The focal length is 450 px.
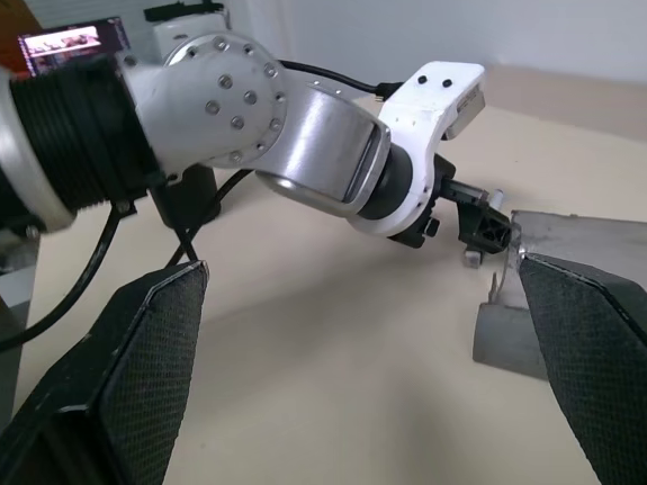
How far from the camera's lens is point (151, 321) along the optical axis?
7.0cm

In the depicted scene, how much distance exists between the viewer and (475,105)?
10.72 inches

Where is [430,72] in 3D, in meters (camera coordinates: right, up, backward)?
(0.066, 0.105, -0.274)

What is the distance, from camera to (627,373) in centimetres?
6.7

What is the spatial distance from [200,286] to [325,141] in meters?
0.124

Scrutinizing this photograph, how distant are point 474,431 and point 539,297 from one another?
0.131 metres

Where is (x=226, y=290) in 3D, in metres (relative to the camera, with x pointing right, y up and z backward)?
(-0.069, -0.035, -0.317)

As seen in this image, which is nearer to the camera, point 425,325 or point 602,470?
point 602,470

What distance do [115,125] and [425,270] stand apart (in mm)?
212

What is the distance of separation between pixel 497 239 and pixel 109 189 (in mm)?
231

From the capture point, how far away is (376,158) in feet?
0.716

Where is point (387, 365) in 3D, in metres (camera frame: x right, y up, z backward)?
(0.035, -0.067, -0.241)

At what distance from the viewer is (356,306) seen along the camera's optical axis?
0.933 feet

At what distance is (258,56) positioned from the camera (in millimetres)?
184

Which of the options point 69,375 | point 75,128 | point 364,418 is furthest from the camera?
point 364,418

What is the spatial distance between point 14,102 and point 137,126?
0.043 m

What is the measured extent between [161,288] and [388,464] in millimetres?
158

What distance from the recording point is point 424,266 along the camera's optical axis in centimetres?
30.9

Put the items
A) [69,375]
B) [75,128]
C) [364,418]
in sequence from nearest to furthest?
[69,375], [75,128], [364,418]

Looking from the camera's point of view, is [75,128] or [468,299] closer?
[75,128]

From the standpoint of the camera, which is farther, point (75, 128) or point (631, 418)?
point (75, 128)

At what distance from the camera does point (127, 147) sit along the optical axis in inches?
6.80

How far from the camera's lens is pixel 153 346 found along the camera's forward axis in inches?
2.75
